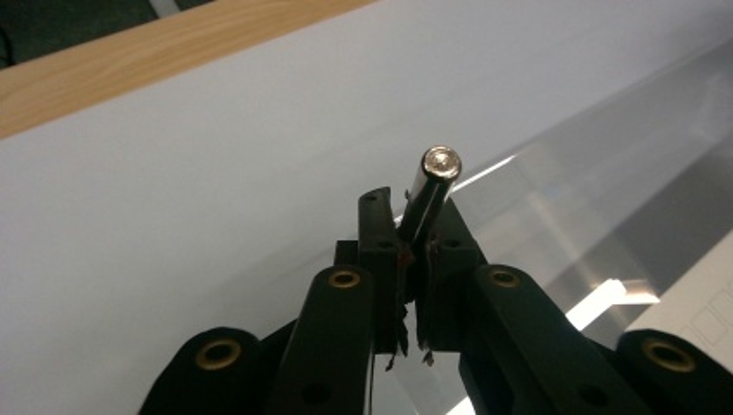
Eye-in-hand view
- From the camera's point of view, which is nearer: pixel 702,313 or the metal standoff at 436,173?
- The closer one is the metal standoff at 436,173.
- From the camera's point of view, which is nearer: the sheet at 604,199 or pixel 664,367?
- The closer one is pixel 664,367.
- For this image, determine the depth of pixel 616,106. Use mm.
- Around 226 mm.
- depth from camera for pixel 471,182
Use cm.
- Close to 19.4 cm.
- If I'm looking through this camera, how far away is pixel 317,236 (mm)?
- I'd estimate 175 mm.
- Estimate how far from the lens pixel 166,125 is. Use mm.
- The depth is 203 mm.
